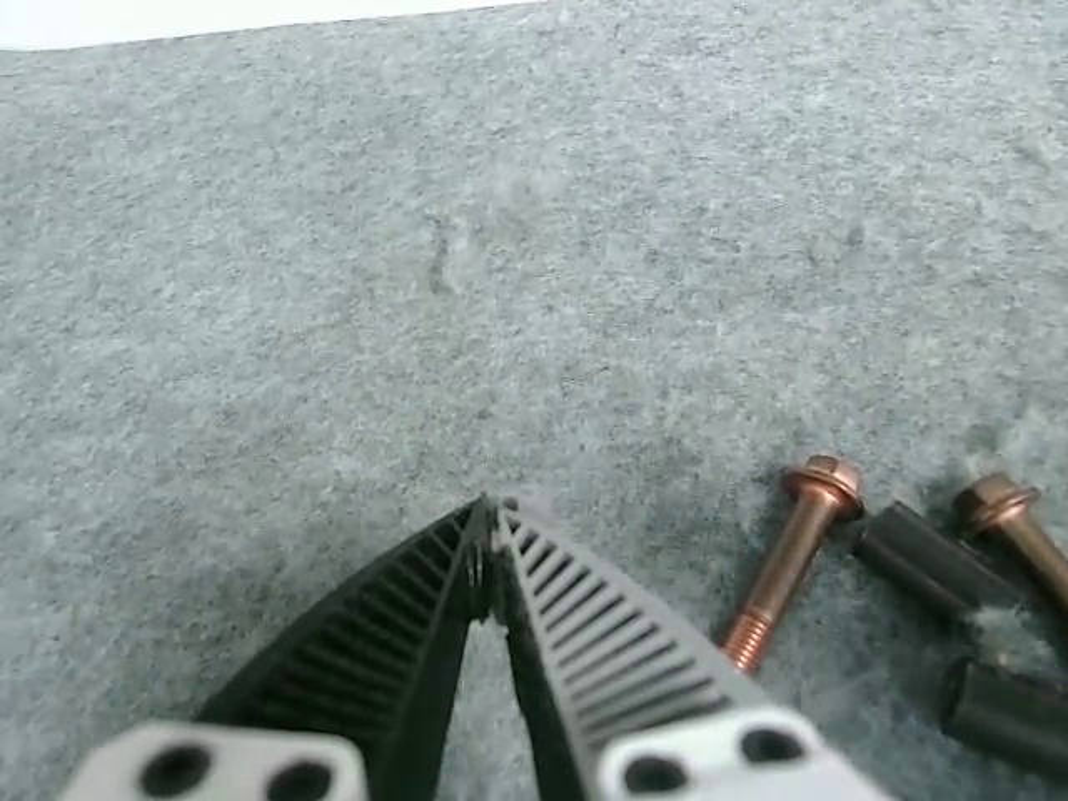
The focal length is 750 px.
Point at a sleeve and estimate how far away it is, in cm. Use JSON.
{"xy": [926, 563], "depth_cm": 17.1}
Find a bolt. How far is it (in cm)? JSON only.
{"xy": [795, 558], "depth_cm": 18.1}
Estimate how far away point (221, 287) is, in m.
0.288
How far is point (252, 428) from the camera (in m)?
0.242
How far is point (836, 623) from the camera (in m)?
0.179
